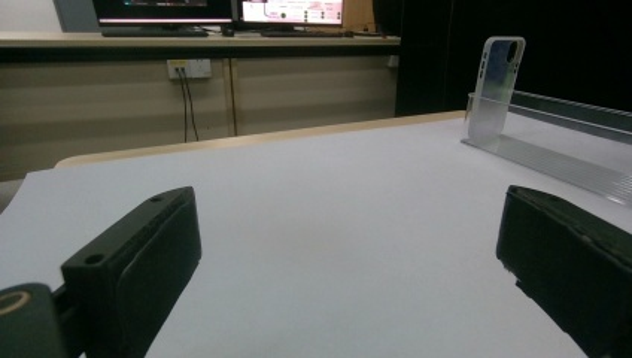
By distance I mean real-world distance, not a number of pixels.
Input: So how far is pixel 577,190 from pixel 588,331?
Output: 38.3 centimetres
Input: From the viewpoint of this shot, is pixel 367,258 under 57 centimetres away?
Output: Yes
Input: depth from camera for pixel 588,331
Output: 6.8 centimetres
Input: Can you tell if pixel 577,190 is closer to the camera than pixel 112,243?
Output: No
